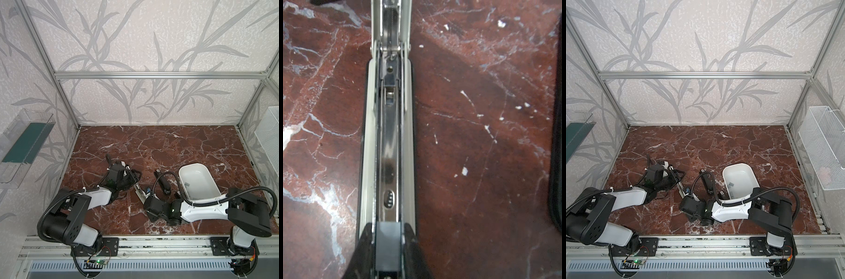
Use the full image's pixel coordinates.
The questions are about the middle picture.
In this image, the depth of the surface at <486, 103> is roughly 13.2 cm.
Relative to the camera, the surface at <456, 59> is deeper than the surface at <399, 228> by 5.9 cm.
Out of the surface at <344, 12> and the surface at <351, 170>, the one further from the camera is the surface at <344, 12>.
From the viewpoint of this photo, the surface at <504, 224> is 11.9 cm away.
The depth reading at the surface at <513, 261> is 11.6 cm.
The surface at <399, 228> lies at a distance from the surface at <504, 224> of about 7.7 cm.
